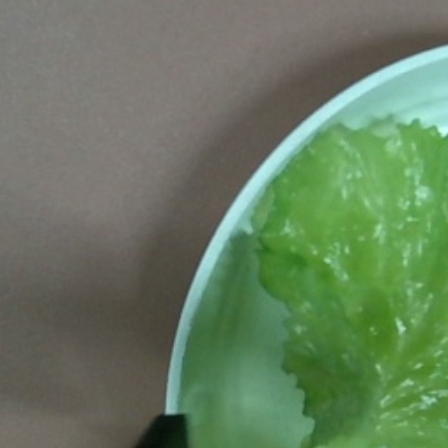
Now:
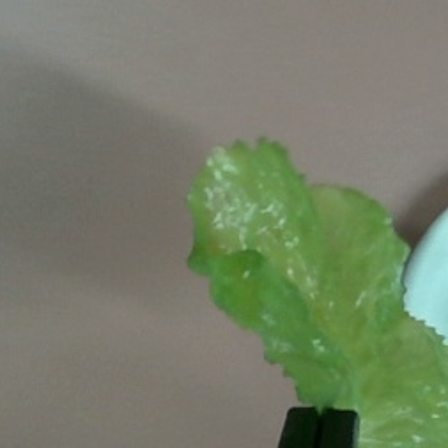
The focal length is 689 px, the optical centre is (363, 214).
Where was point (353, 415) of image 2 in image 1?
on the gripper
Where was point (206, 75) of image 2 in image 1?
out of view
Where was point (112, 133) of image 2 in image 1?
out of view
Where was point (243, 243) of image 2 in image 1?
moved
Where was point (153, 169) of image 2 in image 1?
out of view
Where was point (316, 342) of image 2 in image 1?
moved
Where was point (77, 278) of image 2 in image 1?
out of view
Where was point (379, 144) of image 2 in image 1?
out of view
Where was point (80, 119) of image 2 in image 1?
out of view
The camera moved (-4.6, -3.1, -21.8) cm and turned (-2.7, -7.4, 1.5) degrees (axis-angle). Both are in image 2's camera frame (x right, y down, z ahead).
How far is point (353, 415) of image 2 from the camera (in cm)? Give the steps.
In image 1: it moves with the camera, so can't triangulate
Depth by eye ≈ 15.8 cm
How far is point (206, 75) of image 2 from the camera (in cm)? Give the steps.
In image 1: out of view, so can't triangulate
Depth by eye ≈ 37.4 cm
